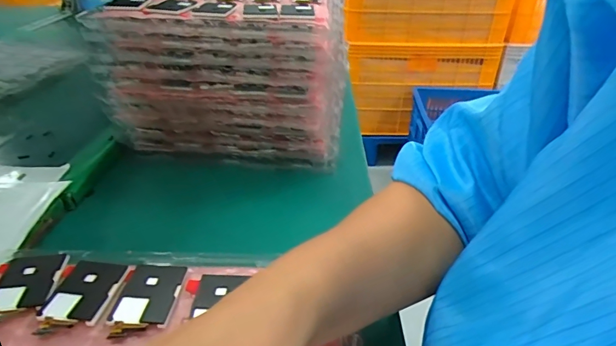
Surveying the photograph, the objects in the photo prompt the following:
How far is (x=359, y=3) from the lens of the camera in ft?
4.841

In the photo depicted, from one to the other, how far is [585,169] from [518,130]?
0.235 ft

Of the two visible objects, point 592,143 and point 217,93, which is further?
point 217,93

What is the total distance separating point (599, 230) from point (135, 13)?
1.371 ft

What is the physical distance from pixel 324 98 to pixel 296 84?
3.2cm

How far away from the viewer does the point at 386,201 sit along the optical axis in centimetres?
27.5

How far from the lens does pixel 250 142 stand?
0.471 metres

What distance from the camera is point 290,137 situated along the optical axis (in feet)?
1.504

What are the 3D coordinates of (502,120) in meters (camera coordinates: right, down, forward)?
(0.112, -0.030, 0.242)

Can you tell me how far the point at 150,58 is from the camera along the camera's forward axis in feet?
1.377

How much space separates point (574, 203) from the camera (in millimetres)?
169

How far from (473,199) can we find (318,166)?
0.230 m

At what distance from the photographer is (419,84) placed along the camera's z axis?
1613 millimetres

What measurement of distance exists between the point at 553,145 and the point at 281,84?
0.296m

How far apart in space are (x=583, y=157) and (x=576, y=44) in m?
0.054

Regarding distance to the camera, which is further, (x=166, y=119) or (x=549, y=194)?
(x=166, y=119)

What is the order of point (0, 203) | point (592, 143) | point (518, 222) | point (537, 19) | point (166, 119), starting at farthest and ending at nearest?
point (537, 19)
point (166, 119)
point (0, 203)
point (518, 222)
point (592, 143)

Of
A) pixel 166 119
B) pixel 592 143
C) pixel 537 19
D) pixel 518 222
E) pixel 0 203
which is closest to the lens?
pixel 592 143

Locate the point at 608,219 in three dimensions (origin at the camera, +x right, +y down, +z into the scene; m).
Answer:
(0.115, 0.018, 0.160)

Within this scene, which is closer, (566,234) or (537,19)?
(566,234)

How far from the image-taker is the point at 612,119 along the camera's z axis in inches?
6.20

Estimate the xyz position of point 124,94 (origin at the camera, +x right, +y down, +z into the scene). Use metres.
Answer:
(-0.195, -0.084, 0.447)

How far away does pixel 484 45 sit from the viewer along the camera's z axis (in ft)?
5.000
